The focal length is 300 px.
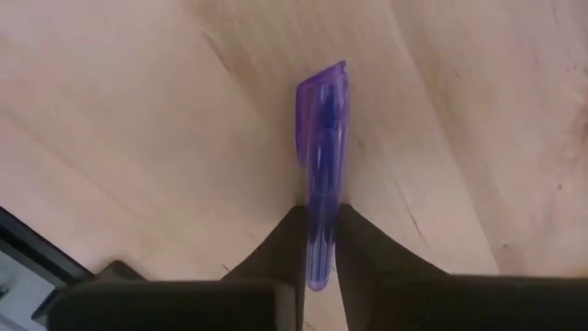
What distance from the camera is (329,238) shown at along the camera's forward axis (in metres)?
0.11

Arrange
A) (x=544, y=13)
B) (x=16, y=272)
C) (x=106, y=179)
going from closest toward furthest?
(x=544, y=13)
(x=106, y=179)
(x=16, y=272)

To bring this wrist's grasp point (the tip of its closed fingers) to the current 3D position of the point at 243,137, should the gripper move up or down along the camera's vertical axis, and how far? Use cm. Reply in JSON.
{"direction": "up", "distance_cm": 2.8}

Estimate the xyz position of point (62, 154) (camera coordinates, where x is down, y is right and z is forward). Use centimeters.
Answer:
(-0.4, -7.4, 9.4)

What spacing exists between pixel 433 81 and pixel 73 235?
0.14m

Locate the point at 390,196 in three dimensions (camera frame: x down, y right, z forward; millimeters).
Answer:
(10, 34, 101)

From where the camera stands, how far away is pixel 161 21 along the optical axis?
75 mm

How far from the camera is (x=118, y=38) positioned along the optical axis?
7.7cm

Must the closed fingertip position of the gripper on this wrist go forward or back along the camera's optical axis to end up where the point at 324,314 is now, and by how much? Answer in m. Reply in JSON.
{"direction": "forward", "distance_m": 0.025}

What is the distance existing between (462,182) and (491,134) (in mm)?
18

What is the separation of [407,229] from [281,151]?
2.19 inches

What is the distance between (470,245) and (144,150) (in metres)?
0.12

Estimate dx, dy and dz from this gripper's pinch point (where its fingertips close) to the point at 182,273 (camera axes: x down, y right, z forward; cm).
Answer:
(2.5, -5.6, 1.2)

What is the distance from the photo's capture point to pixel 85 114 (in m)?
0.09

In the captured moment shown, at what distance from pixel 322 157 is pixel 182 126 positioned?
4.4 cm

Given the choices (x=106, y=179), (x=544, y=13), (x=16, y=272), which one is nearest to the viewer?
(x=544, y=13)

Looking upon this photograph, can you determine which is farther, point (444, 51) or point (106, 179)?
point (106, 179)

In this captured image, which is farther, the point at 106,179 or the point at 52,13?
the point at 106,179

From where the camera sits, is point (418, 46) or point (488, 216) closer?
point (418, 46)

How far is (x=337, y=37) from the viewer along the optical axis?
7.7 centimetres

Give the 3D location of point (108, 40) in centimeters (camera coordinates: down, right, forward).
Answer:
(-3.3, -4.9, 7.8)

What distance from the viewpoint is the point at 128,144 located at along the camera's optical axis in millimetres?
93

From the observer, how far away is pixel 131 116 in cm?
8.8

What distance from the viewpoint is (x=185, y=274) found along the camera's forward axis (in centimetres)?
12.1

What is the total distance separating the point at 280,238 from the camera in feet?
0.25

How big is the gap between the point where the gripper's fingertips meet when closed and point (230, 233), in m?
0.03
